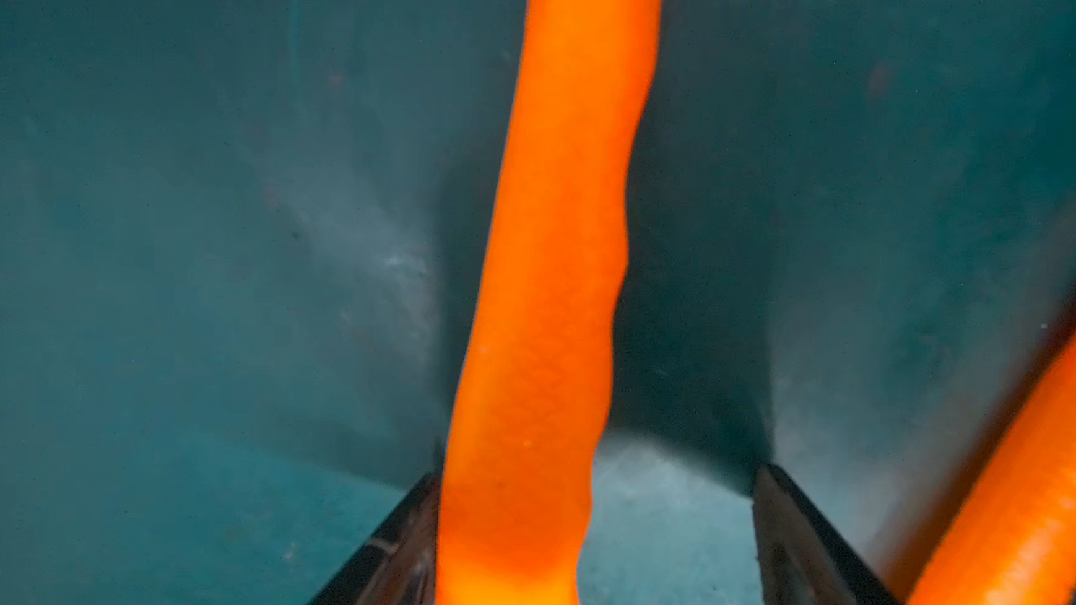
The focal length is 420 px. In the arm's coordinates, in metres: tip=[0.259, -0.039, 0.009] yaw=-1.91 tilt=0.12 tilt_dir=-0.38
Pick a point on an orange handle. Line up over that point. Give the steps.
Orange handle: at (1021, 542)
Where the gripper would land: (586, 508)
Gap right in the image ≈ 0.089 m
Gap up in the image ≈ 0.003 m
Image right, in the arm's axes = (cos(yaw), sin(yaw)) = (cos(-1.91), sin(-1.91)) = (-0.333, -0.943)
Image up, in the arm's axes = (-sin(yaw), cos(yaw)) = (0.943, -0.333)
Move = gap right × image right + gap up × image up = 0.089 × (-0.333, -0.943) + 0.003 × (0.943, -0.333) = (-0.027, -0.085) m
Target = tip + move = (0.259, -0.039) + (-0.027, -0.085) = (0.232, -0.124) m
Distance to move = √((-0.027)² + (-0.085)²) = 0.089 m
Lined up before moving (within 0.02 m)? 0.089 ≥ 0.02, so no
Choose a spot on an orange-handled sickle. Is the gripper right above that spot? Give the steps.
Orange-handled sickle: at (535, 385)
Where the gripper would land: (586, 508)
Gap right in the image ≈ -0.008 m
Gap up in the image ≈ 0.043 m
Image right, in the arm's axes = (cos(yaw), sin(yaw)) = (cos(-1.91), sin(-1.91)) = (-0.333, -0.943)
Image up, in the arm's axes = (-sin(yaw), cos(yaw)) = (0.943, -0.333)
Move = gap right × image right + gap up × image up = -0.008 × (-0.333, -0.943) + 0.043 × (0.943, -0.333) = (0.043, -0.007) m
Target = tip + move = (0.259, -0.039) + (0.043, -0.007) = (0.302, -0.046) m
Distance to move = √(0.043² + (-0.007)²) = 0.044 m
Lined up (within 0.02 m)? 0.044 ≥ 0.02, so no
